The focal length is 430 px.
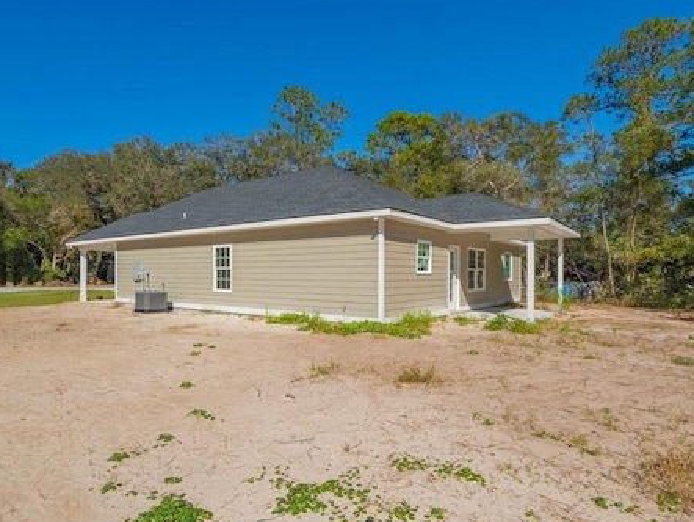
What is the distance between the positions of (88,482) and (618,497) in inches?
135

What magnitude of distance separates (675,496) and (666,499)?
0.09 metres

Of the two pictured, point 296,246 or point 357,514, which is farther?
point 296,246

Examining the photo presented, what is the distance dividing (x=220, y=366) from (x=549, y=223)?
8484 mm

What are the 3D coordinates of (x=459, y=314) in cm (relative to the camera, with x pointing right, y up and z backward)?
(323, -155, -1258)

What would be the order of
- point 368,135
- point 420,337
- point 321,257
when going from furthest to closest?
1. point 368,135
2. point 321,257
3. point 420,337

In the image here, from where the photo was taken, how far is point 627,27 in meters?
20.2

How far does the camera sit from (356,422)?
155 inches

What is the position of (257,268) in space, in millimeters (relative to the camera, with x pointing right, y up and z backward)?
(-2554, -222, -11884)

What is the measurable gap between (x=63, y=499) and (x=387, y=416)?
8.80ft

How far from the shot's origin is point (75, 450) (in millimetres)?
3244

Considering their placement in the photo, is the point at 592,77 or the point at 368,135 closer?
the point at 592,77

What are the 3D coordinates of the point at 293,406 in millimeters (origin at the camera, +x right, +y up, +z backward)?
(-562, -1505, -4346)

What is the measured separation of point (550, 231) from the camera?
11917 millimetres

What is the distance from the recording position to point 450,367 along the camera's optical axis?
6.22m

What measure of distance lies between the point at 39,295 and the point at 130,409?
18.7 m

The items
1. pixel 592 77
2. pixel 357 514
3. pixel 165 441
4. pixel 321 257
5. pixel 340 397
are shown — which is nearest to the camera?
pixel 357 514

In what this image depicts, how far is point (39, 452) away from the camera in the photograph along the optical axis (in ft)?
10.5

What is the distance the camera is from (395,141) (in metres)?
30.8

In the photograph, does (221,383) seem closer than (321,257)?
Yes

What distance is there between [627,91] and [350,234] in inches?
687

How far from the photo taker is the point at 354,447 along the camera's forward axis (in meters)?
3.40

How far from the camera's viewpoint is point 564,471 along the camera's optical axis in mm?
3069
